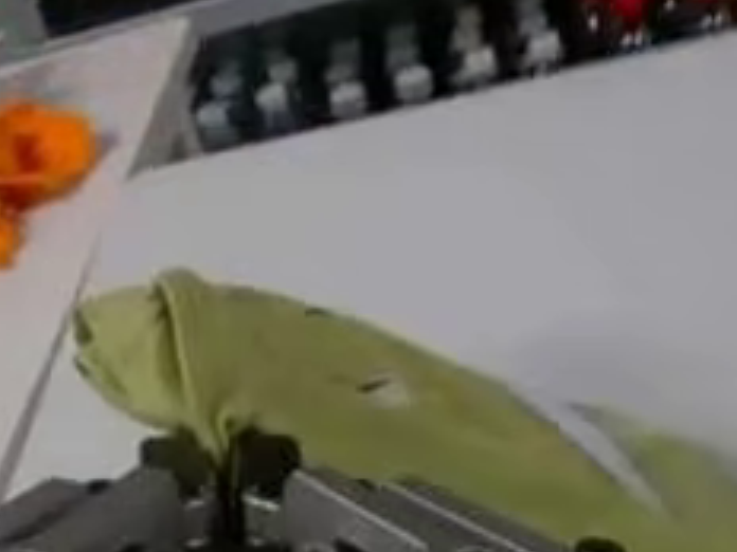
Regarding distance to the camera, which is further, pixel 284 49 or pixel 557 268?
pixel 284 49

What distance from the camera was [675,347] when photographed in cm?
42.2

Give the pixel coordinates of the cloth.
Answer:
(471, 455)

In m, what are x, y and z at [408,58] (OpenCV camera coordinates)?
(0.041, -0.249, 1.219)

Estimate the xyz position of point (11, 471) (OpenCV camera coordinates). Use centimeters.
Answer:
(-15.9, 8.8, 45.3)

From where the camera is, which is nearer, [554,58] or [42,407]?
[42,407]

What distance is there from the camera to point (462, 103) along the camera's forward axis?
24.19 inches

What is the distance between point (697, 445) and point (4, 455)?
0.916 ft

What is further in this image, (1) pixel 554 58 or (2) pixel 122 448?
(1) pixel 554 58

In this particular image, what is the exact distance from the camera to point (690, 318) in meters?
0.433

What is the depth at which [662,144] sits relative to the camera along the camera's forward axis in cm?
53.4

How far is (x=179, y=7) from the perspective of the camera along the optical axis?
110.0cm

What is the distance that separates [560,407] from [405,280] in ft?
0.360

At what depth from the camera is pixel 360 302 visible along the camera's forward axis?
0.488 metres

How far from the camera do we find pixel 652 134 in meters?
0.543

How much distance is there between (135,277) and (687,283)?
0.268 m

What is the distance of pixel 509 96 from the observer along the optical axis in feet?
1.993

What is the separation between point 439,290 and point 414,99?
735 mm
